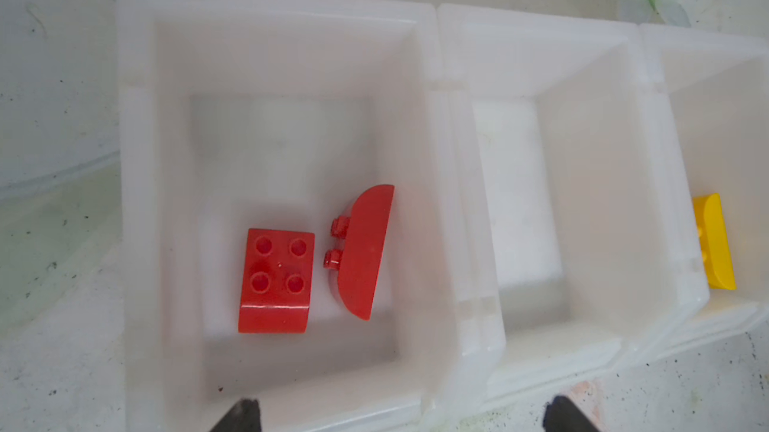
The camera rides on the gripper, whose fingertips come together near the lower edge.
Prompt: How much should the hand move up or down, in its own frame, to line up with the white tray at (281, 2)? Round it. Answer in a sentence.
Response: In gripper coordinates, the vertical correction needed to align with the white tray at (281, 2) is 8 centimetres up.

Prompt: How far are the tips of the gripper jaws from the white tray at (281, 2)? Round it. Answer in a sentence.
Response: From the fingertips, the distance to the white tray at (281, 2) comes to 14 centimetres.

